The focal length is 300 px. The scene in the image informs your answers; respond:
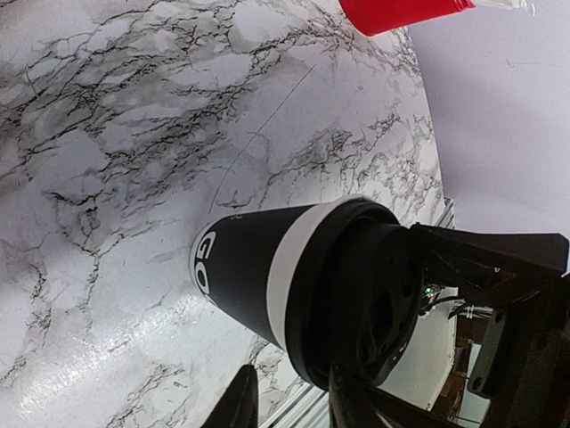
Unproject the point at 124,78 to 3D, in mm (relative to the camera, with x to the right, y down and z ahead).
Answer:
(-103, -87, 153)

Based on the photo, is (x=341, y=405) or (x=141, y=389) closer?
(x=341, y=405)

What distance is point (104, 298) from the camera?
15.1 centimetres

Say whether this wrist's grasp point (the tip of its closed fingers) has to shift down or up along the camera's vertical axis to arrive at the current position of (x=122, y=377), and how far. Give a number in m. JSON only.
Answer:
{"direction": "down", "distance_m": 0.048}

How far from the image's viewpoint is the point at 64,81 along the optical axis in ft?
0.416

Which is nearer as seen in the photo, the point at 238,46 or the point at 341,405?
the point at 341,405

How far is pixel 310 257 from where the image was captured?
10.4 centimetres

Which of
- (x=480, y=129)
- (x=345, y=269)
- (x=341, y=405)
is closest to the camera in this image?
(x=341, y=405)

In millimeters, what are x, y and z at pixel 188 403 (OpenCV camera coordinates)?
(-76, 137, 187)

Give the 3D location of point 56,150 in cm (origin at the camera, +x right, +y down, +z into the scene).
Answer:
(-12.9, -3.8, 12.9)

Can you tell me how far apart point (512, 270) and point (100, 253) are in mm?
215

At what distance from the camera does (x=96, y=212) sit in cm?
14.8

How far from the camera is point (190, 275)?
19.2 cm

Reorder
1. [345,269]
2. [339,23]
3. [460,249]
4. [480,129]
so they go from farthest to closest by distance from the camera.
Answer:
[480,129], [339,23], [460,249], [345,269]

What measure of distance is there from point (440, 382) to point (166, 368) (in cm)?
81.4

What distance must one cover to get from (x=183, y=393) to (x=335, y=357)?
0.150 meters

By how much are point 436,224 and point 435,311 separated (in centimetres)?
19.5

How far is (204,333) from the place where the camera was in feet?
0.654

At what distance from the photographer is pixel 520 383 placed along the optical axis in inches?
3.45

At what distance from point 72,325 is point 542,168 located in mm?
732

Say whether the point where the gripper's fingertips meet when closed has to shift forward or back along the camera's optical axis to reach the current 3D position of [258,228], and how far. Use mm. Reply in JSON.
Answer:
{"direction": "forward", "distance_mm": 45}

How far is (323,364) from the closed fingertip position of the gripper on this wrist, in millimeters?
13

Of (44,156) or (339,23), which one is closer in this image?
(44,156)

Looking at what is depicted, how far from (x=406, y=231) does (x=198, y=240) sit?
0.128 metres

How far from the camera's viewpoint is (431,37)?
46.7 cm

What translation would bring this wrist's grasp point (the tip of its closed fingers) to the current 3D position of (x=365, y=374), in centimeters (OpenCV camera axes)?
(2.7, 0.5, 0.7)

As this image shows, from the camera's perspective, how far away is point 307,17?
266mm
